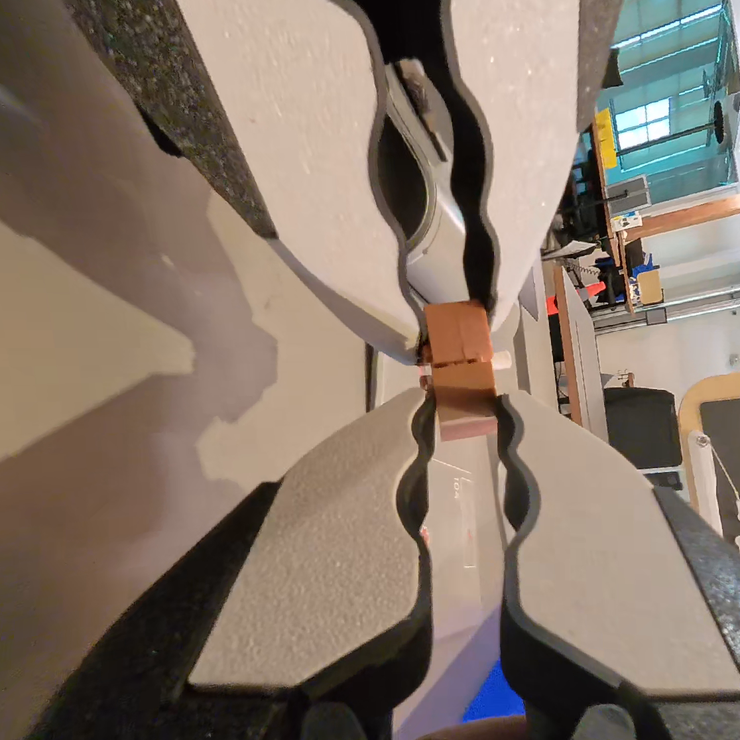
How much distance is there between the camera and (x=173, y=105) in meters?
0.099

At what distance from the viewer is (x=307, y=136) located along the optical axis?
105 millimetres

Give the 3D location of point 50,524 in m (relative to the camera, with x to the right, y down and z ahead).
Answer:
(-0.066, 0.035, 0.128)

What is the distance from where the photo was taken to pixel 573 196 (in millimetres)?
4529

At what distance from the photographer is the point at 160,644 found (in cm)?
6.9

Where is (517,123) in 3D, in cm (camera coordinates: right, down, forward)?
(3.2, -4.9, 11.2)

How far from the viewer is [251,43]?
0.314 ft

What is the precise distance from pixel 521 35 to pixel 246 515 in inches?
3.89

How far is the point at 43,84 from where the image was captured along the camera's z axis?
15.3 cm

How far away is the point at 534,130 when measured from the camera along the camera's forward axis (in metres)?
0.113

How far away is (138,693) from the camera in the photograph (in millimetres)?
64

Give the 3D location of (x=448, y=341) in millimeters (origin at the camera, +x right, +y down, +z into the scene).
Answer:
(22, -7, 138)

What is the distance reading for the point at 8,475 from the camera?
0.406 feet
